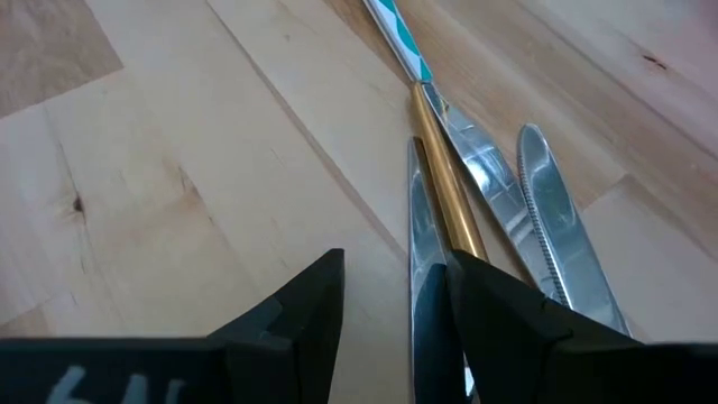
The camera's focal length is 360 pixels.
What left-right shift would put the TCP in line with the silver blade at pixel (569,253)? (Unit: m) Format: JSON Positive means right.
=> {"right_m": 0.055}
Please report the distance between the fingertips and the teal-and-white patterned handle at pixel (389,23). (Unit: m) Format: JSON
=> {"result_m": 0.104}
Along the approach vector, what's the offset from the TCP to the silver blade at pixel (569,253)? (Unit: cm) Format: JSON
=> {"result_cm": 0.7}
